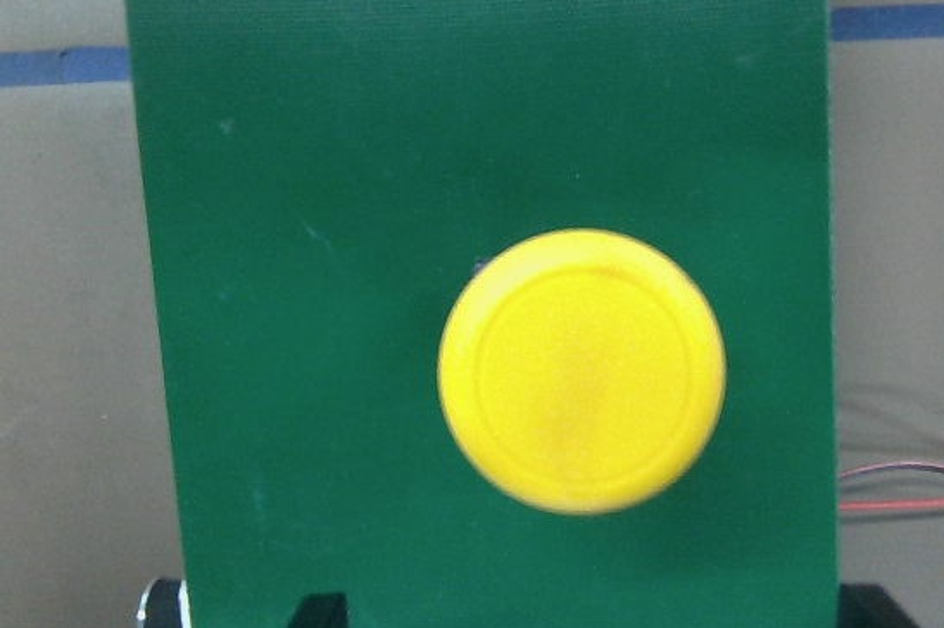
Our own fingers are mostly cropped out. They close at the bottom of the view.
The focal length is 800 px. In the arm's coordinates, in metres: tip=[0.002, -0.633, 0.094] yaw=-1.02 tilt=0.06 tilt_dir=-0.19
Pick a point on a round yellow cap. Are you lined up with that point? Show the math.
Round yellow cap: at (580, 371)
Where the gripper would land: (576, 564)
Offset right in the picture ≈ -0.002 m
Offset up in the picture ≈ 0.049 m
Picture right, in the arm's axes = (cos(yaw), sin(yaw)) = (cos(-1.02), sin(-1.02)) = (0.523, -0.852)
Picture up, in the arm's axes = (-sin(yaw), cos(yaw)) = (0.852, 0.523)
Move = offset right × picture right + offset up × picture up = -0.002 × (0.523, -0.852) + 0.049 × (0.852, 0.523) = (0.041, 0.027) m
New position = tip + move = (0.002, -0.633) + (0.041, 0.027) = (0.043, -0.606) m
Length of the move = √(0.041² + 0.027²) = 0.049 m
Lined up (within 0.02 m)? 0.049 ≥ 0.02, so no
